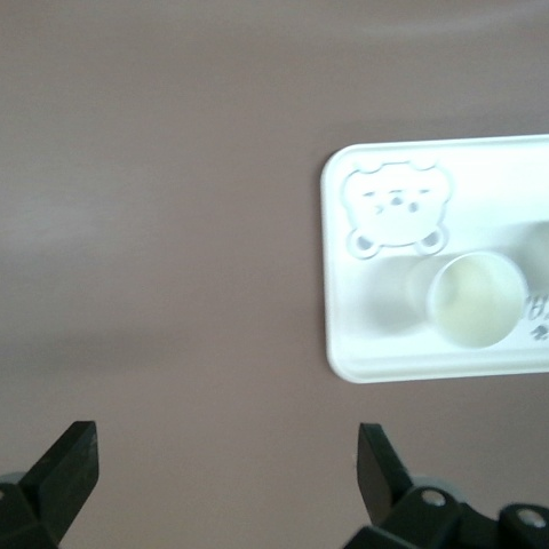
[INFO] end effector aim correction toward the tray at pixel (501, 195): right: 238 millimetres, then up: 119 millimetres
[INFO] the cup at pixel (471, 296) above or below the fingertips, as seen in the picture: above
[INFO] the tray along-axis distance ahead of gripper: 256 millimetres
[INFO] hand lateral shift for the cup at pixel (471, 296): right: 215 millimetres
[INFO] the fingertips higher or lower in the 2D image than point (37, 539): higher
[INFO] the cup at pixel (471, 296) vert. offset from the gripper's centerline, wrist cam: up: 23 millimetres
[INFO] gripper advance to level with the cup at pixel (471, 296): 258 millimetres
